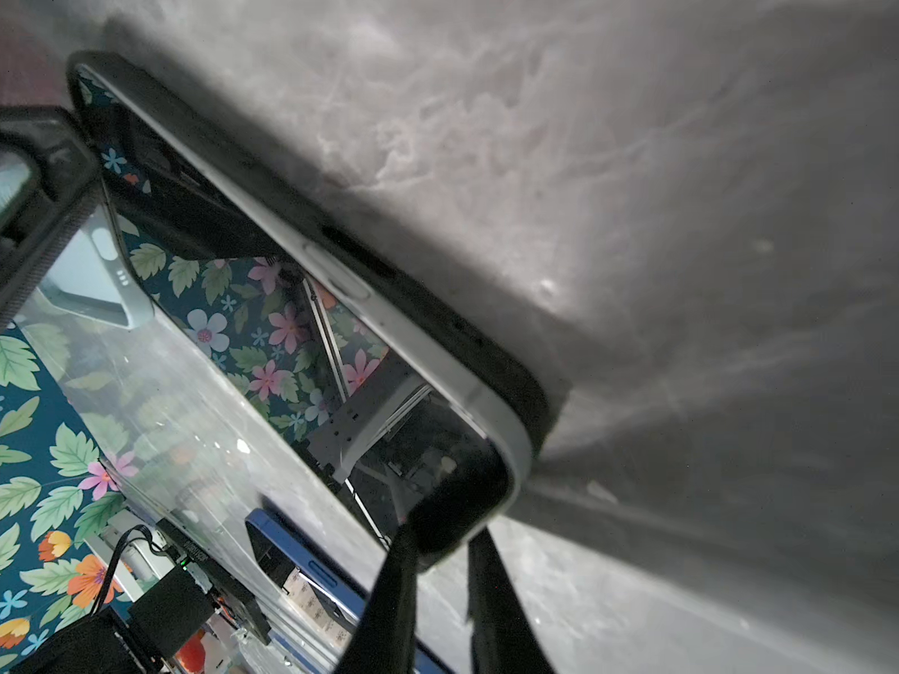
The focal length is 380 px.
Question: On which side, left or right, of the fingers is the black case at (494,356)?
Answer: Right, no doubt.

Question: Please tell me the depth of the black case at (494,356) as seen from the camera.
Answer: Roughly 7.4 cm from the viewpoint.

